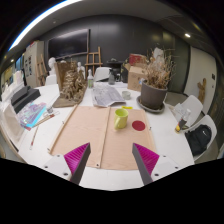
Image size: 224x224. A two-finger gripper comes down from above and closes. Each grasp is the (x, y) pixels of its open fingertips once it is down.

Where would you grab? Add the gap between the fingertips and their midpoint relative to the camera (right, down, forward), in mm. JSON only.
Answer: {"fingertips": [[113, 118], [128, 119]], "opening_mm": 90, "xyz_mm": [49, 42, 494]}

